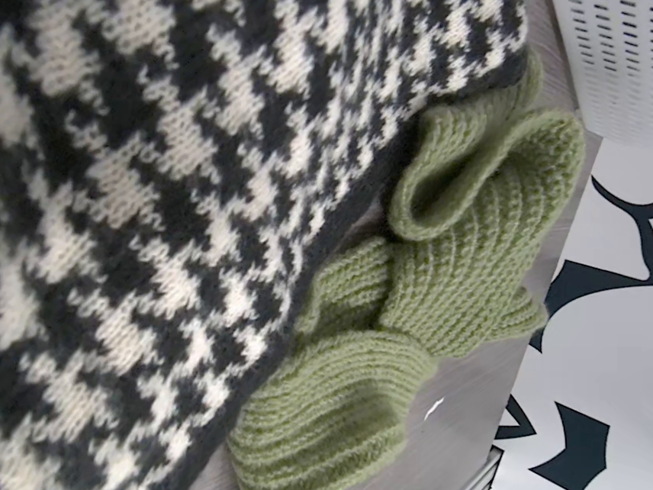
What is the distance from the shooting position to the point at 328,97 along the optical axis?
0.492 feet

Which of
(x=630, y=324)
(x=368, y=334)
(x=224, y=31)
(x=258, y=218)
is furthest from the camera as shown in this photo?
(x=630, y=324)

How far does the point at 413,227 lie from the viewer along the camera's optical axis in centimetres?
23.3

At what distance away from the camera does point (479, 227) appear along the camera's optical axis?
261 mm

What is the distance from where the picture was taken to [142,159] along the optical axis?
104 millimetres

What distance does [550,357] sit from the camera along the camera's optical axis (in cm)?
73.2

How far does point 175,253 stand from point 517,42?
194mm

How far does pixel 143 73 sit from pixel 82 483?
0.264 feet

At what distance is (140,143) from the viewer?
0.103 m

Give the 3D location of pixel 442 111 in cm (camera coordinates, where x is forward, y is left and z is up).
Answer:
(23.3, -4.3, 4.9)

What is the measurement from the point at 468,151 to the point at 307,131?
0.414ft

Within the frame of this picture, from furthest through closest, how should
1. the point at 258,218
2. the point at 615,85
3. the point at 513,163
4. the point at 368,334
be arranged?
1. the point at 615,85
2. the point at 513,163
3. the point at 368,334
4. the point at 258,218

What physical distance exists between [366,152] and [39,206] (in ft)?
0.489

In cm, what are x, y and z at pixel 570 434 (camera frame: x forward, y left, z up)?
(72.3, -29.0, -22.6)

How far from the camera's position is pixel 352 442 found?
0.218 meters

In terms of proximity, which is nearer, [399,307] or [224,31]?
[224,31]

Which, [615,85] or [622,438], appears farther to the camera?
[622,438]

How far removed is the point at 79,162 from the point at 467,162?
0.197 m

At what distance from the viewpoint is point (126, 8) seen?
3.60 inches

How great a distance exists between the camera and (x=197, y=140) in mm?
113

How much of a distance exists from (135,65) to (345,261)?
5.92 inches

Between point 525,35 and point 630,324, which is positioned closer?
point 525,35

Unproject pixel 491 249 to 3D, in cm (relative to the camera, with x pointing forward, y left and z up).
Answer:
(26.4, -7.1, -0.4)
